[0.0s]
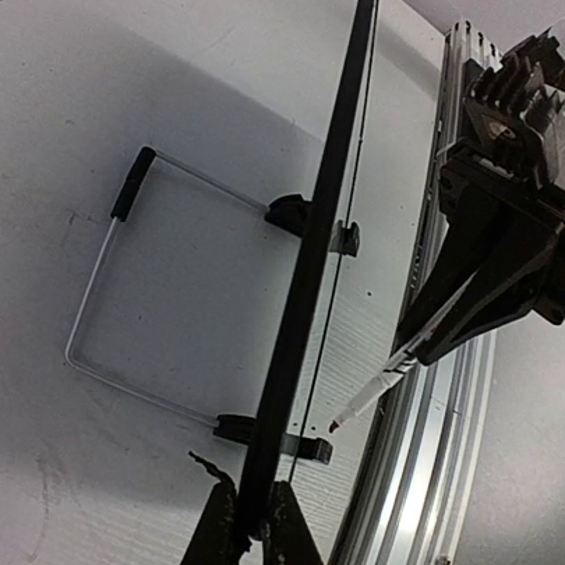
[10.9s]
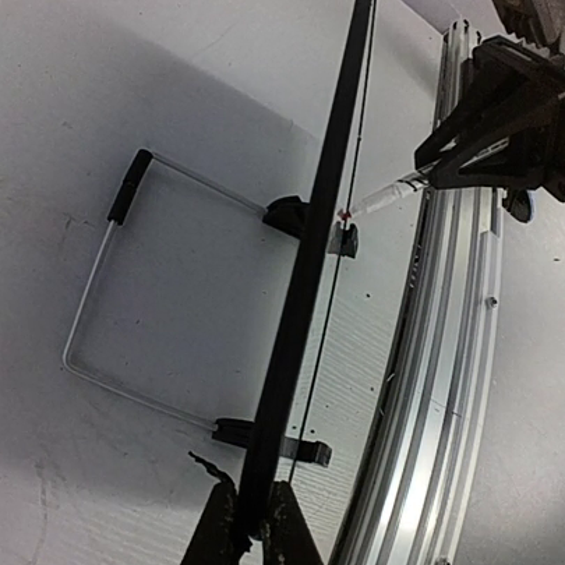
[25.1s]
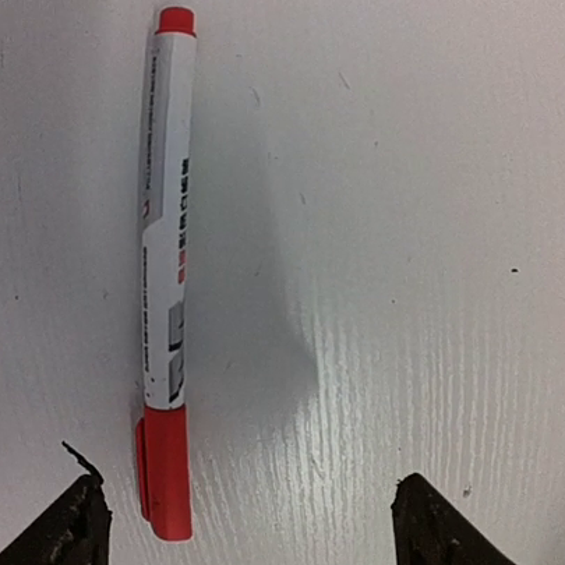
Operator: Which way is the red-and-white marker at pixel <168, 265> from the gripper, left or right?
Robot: left
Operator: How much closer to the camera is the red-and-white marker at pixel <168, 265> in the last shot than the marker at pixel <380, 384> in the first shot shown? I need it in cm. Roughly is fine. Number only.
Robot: 8
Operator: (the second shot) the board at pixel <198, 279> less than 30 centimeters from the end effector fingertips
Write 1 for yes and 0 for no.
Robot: 1
